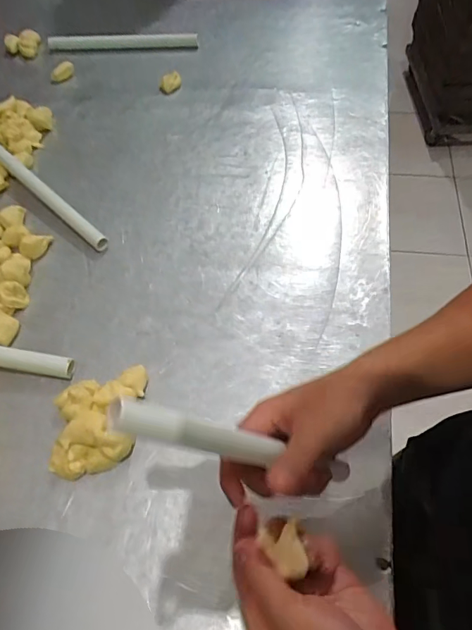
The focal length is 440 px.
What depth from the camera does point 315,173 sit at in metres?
0.618

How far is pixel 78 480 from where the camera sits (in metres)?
0.430

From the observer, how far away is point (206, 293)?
20.83 inches

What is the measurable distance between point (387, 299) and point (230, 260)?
196 mm

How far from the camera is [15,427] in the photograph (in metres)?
0.461

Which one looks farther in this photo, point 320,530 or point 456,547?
point 320,530

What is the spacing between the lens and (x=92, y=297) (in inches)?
21.13

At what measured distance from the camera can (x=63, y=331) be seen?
51.3 cm

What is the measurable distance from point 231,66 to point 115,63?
20.2cm

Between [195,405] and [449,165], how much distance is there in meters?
1.706

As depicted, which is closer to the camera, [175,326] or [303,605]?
[303,605]

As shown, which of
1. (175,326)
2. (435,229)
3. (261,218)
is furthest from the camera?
(435,229)

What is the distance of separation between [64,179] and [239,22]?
1.556 feet

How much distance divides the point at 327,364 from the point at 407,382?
142 mm

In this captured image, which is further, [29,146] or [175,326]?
[29,146]

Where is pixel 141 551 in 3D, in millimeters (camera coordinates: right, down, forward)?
(-86, 216, 401)

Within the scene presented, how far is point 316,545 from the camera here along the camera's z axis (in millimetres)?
299

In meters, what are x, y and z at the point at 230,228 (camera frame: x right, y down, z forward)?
(-0.008, -0.114, 0.582)

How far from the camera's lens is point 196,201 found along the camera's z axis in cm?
60.9

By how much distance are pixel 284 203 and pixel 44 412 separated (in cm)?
39.3

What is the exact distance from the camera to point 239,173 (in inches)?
25.03

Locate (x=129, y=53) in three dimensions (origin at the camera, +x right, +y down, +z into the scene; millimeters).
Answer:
(-187, -460, 774)

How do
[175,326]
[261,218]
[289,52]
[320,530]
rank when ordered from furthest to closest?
[289,52], [261,218], [175,326], [320,530]
